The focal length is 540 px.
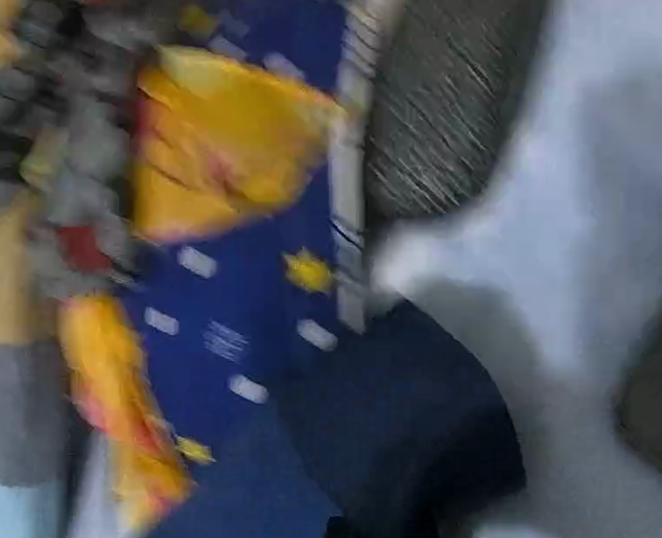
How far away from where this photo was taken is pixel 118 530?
0.321 meters

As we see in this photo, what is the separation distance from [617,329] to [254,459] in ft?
0.392

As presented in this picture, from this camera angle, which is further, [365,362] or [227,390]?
[227,390]

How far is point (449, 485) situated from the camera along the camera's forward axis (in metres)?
0.116

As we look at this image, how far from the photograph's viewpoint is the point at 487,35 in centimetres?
18.2

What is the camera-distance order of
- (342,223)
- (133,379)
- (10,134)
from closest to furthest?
1. (342,223)
2. (133,379)
3. (10,134)

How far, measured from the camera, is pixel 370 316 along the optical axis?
0.176m

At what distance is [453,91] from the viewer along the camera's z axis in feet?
0.586

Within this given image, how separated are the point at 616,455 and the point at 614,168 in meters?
0.081

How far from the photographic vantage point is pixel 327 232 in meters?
0.176

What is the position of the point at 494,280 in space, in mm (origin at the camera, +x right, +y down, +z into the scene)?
(48, 3, 155)

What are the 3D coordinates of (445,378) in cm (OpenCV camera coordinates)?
(2.9, 2.7, 13.1)

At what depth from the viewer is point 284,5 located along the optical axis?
0.201 m

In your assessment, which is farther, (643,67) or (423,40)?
(423,40)

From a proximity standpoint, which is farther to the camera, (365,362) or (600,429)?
(365,362)

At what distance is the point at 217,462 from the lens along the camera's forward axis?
0.187 m

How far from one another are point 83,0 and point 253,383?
0.251 metres

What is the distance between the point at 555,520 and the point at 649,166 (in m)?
0.098

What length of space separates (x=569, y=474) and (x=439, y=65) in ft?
0.469

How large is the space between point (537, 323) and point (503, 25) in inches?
4.60

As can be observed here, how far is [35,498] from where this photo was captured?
13.83 inches

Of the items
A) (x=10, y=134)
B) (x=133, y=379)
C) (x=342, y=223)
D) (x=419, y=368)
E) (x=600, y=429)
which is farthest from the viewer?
(x=10, y=134)

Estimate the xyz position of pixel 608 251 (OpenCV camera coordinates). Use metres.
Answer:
(0.073, -0.007, 0.130)
